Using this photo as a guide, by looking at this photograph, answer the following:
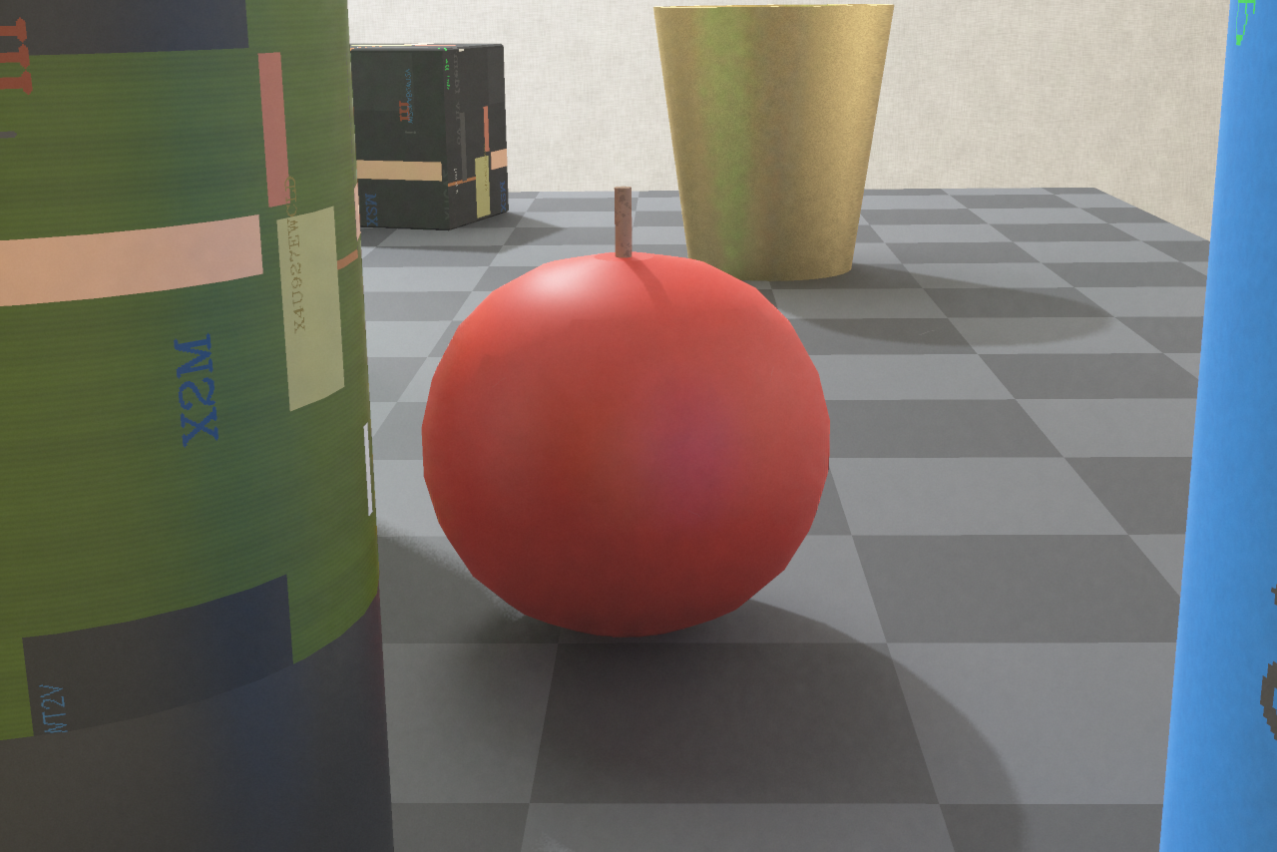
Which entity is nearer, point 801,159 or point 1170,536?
point 1170,536

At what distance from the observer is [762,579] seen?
0.231 meters

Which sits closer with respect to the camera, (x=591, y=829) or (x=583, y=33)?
(x=591, y=829)

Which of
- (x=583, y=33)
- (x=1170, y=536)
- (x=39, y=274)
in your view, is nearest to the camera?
(x=39, y=274)

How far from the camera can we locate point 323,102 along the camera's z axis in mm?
131

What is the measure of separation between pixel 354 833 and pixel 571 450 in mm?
78

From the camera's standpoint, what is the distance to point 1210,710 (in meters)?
0.113

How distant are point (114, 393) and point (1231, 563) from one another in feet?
0.264

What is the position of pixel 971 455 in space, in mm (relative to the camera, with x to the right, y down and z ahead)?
(70, 6, 335)

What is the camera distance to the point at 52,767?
0.403 feet

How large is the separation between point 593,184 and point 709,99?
2517 mm

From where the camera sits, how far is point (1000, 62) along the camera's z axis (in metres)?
3.206

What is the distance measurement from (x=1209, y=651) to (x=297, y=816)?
0.249 ft

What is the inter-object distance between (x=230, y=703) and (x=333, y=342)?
31 millimetres

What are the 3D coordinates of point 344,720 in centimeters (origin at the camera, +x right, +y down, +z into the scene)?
(-2.6, 2.6, 14.2)

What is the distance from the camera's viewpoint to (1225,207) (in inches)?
4.35

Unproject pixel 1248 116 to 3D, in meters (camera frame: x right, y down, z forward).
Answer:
(0.040, -0.020, 0.105)

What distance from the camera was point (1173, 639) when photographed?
0.239 metres

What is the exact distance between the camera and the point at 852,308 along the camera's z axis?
1.608ft

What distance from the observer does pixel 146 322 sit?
0.119 meters

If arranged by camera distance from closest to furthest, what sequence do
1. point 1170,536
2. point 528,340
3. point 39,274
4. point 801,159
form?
point 39,274, point 528,340, point 1170,536, point 801,159

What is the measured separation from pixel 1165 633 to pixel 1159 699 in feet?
0.082
